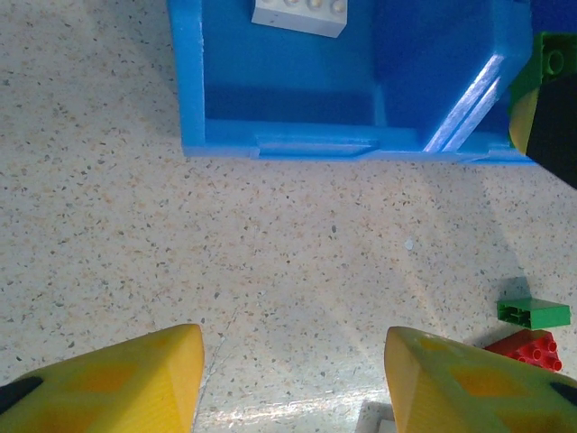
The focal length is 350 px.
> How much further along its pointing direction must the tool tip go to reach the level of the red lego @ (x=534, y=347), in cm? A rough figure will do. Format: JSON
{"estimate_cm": 13}
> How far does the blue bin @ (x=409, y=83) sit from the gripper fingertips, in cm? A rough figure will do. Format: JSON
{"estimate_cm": 19}
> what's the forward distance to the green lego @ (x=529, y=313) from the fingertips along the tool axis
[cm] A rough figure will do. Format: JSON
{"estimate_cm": 14}
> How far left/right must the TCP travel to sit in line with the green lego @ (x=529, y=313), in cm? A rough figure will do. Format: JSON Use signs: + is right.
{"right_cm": 18}
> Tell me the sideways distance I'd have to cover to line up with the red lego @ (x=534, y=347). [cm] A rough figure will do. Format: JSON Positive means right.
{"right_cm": 19}
